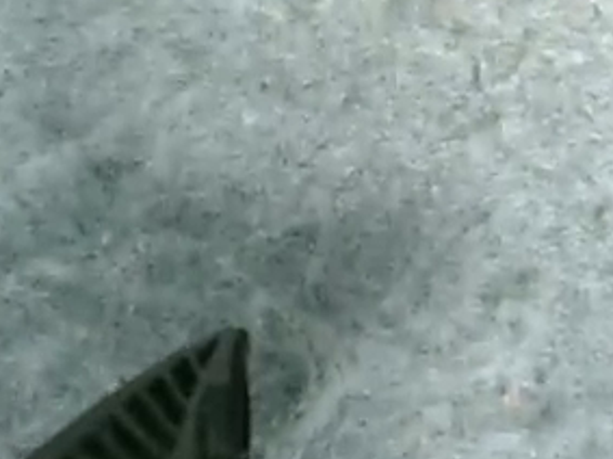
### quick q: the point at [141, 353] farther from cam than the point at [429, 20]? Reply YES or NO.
NO.

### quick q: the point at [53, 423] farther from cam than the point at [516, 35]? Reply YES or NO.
NO.

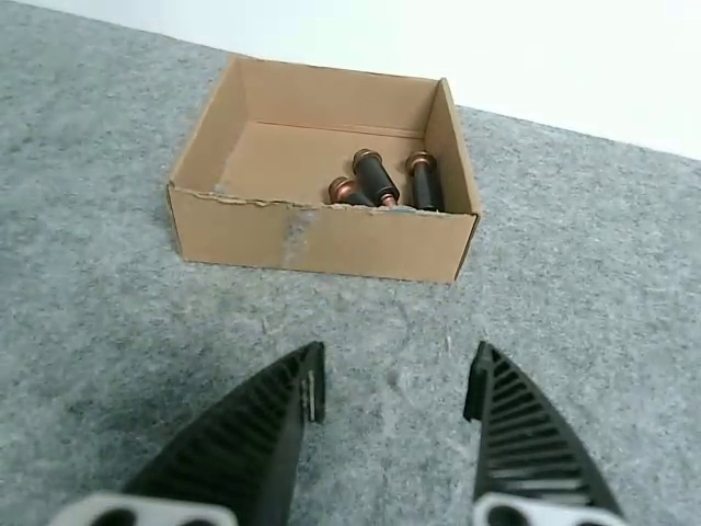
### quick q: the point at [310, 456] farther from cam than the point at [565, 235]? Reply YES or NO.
NO.

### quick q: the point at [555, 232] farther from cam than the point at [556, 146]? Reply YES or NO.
NO.

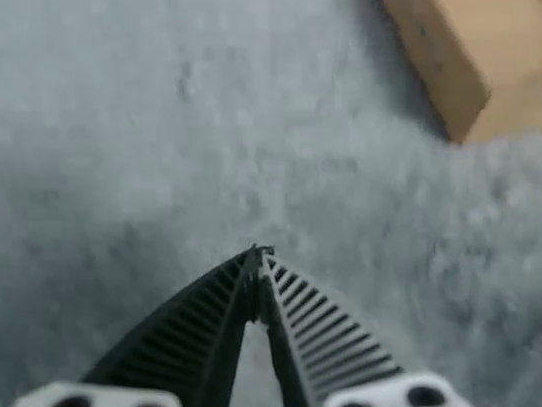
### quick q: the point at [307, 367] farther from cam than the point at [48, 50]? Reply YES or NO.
NO.

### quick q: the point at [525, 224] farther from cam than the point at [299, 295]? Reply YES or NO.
YES.

